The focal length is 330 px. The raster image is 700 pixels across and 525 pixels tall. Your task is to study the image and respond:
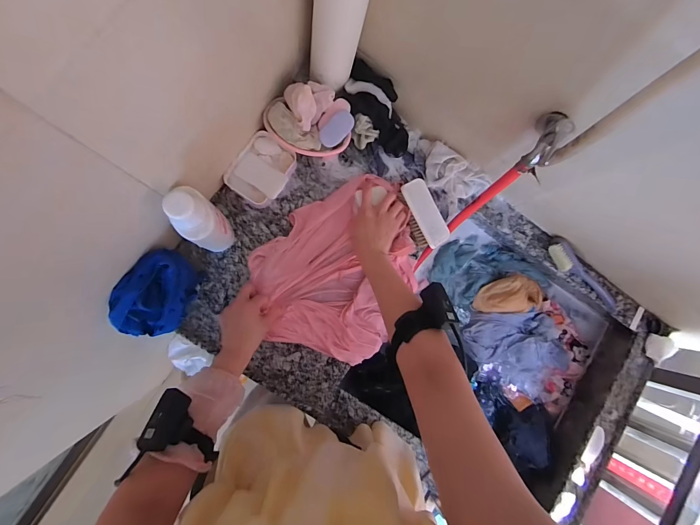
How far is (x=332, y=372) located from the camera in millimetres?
640

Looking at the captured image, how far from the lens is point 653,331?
0.769 meters

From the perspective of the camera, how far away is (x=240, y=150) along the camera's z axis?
0.598m

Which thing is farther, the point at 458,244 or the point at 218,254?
the point at 458,244

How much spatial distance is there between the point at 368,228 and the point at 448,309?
0.228 m

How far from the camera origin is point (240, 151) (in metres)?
0.600

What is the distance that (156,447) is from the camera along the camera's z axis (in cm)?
38.8

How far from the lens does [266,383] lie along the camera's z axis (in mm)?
612

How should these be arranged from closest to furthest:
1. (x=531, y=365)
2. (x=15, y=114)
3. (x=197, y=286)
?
(x=15, y=114) → (x=197, y=286) → (x=531, y=365)

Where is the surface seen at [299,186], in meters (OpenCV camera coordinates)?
(-0.100, -0.152, 0.653)

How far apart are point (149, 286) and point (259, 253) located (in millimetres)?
191

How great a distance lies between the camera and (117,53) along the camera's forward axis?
0.870ft

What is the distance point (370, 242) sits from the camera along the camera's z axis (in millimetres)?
604

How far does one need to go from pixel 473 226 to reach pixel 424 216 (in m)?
0.236

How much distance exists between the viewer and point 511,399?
82.7 centimetres

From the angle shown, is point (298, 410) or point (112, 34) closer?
point (112, 34)

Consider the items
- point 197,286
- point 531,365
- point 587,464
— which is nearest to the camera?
point 197,286

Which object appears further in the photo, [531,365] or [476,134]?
[531,365]

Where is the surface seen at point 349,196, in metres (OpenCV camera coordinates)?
(-0.001, -0.131, 0.648)

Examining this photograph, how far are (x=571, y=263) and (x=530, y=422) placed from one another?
0.398 metres

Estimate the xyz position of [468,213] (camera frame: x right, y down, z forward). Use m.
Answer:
(0.231, -0.095, 0.639)

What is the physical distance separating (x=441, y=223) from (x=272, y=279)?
0.354 meters

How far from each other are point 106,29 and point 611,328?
3.658 feet
